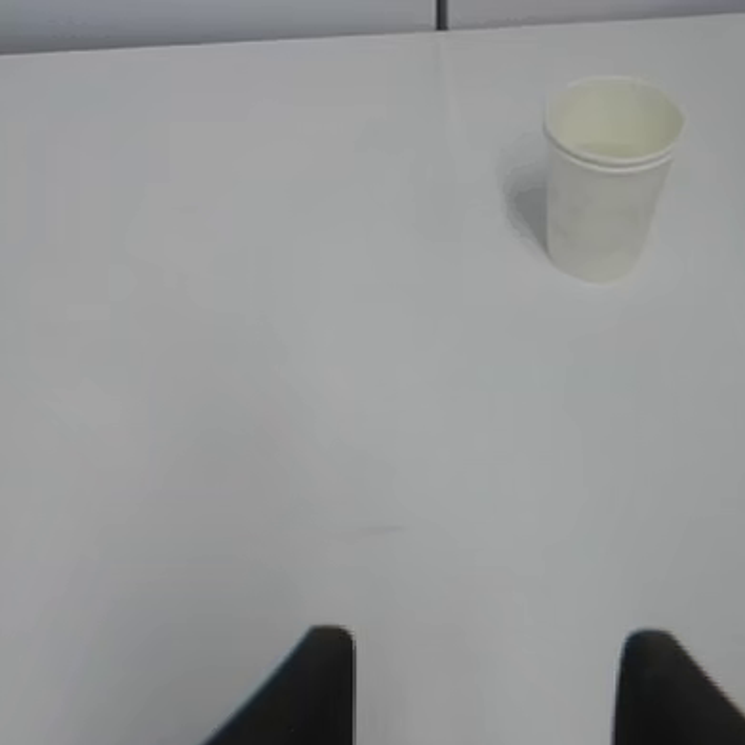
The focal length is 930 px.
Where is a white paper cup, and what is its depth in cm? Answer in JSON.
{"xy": [610, 176], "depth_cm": 44.6}
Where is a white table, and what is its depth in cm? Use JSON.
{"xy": [155, 382], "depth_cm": 45.6}
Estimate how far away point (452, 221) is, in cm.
53.9
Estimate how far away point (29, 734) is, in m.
0.346
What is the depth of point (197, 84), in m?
0.625
